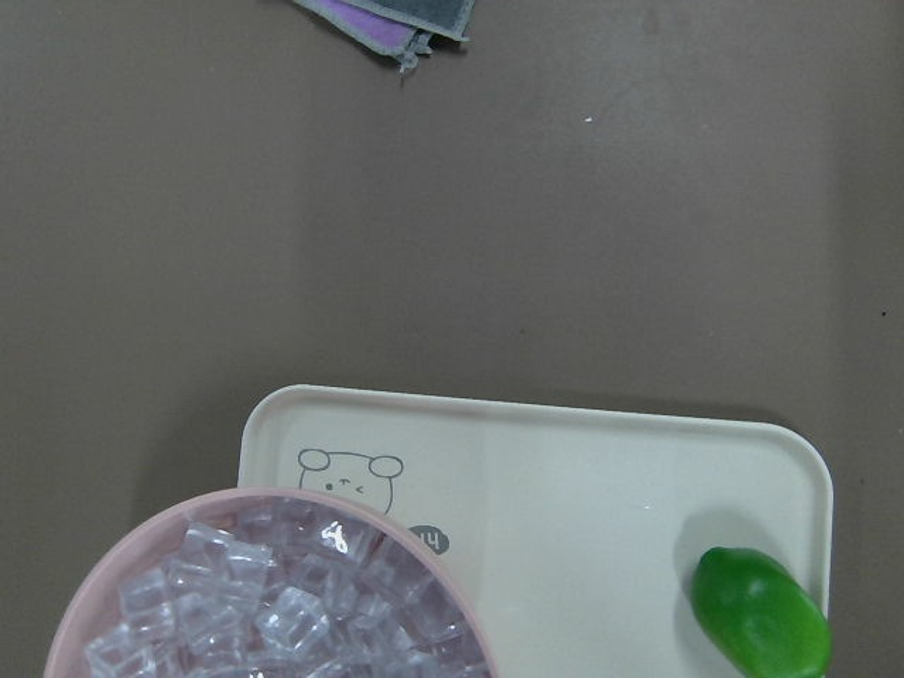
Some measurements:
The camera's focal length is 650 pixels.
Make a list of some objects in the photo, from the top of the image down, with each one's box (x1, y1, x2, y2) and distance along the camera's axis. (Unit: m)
1. white tray: [239, 386, 832, 678]; 0.346 m
2. pink bowl: [44, 487, 499, 678]; 0.285 m
3. clear plastic cube: [271, 497, 318, 551]; 0.291 m
4. clear plastic cube: [236, 503, 274, 545]; 0.296 m
5. clear plastic cube: [314, 506, 383, 564]; 0.288 m
6. clear plastic cube: [165, 523, 234, 596]; 0.297 m
7. clear plastic cube: [362, 538, 432, 602]; 0.286 m
8. clear plastic cube: [218, 541, 271, 616]; 0.296 m
9. green pepper: [691, 547, 831, 678]; 0.295 m
10. clear plastic cube: [119, 568, 175, 644]; 0.294 m
11. clear plastic cube: [404, 579, 465, 641]; 0.283 m
12. clear plastic cube: [254, 586, 331, 655]; 0.300 m
13. clear plastic cube: [174, 593, 249, 660]; 0.299 m
14. clear plastic cube: [346, 612, 414, 661]; 0.294 m
15. clear plastic cube: [429, 626, 486, 675]; 0.276 m

